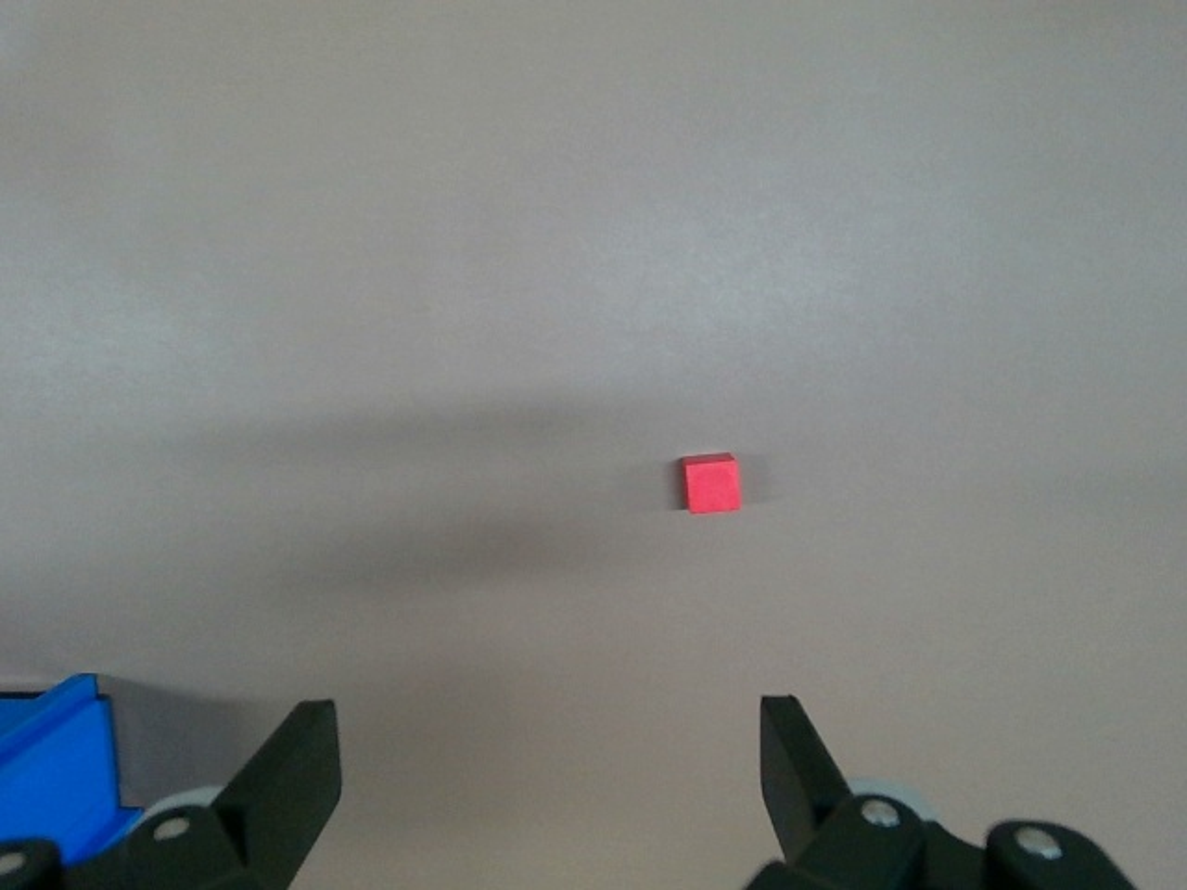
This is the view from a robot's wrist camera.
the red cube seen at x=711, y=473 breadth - 0.04 metres.
